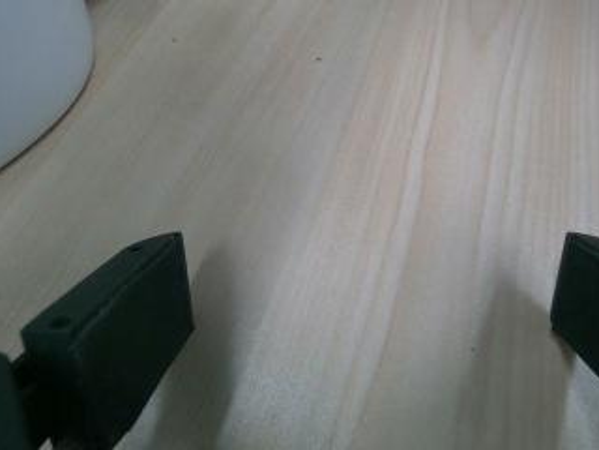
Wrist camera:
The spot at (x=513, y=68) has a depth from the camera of 13.5 cm.
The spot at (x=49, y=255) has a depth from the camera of 11.2 cm.
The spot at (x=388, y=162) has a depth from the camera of 12.0 cm.
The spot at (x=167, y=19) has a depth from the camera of 15.6 cm.
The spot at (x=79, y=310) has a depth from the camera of 6.3 cm.
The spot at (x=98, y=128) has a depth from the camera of 13.2 cm.
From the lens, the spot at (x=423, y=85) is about 13.4 cm away.
